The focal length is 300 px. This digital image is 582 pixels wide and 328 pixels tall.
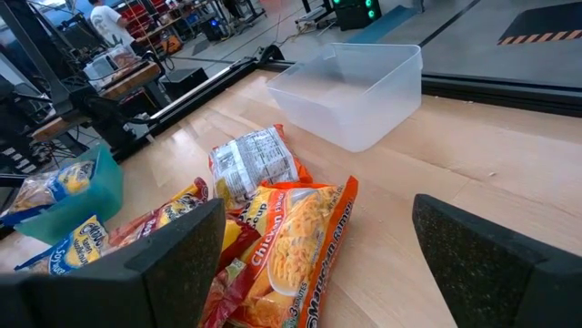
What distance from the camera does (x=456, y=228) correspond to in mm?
79

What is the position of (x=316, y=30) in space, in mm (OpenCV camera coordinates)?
(390, -1899, 4226)

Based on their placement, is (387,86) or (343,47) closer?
(387,86)

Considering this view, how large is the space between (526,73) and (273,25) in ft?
13.729

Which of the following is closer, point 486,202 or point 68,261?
point 486,202

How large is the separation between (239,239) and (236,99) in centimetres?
46.4

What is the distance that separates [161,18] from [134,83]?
13.712 ft

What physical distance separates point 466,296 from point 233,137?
46.0 centimetres

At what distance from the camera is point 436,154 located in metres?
0.282

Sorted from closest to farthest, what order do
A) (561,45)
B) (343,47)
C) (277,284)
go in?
(277,284)
(343,47)
(561,45)

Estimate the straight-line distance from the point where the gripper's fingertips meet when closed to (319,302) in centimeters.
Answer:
12.4

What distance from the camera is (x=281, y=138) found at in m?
0.361

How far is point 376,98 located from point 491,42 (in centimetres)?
235.0

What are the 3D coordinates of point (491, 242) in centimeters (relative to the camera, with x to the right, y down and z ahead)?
(4.7, 1.8, 6.7)

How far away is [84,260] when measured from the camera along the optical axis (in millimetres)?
287

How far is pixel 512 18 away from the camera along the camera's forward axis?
2.195m

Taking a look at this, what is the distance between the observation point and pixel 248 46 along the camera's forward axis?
4668mm

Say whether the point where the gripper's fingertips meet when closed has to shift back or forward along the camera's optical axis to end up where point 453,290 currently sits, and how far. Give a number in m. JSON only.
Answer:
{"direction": "back", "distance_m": 0.027}

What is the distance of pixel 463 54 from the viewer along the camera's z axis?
83.07 inches

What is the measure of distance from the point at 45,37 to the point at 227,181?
0.529m

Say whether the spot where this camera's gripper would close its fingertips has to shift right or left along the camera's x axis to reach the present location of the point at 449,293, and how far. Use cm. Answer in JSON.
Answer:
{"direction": "right", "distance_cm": 3.6}

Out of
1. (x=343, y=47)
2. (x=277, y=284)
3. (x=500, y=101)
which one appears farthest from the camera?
(x=343, y=47)

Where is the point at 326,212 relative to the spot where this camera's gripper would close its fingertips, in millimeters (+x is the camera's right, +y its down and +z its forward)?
(18, 20, 121)

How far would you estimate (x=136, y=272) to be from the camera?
0.197ft

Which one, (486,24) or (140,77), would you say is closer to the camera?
(140,77)

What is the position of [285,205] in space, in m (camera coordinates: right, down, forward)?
(-0.003, 0.036, 0.253)

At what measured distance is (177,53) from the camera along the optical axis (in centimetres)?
575.2
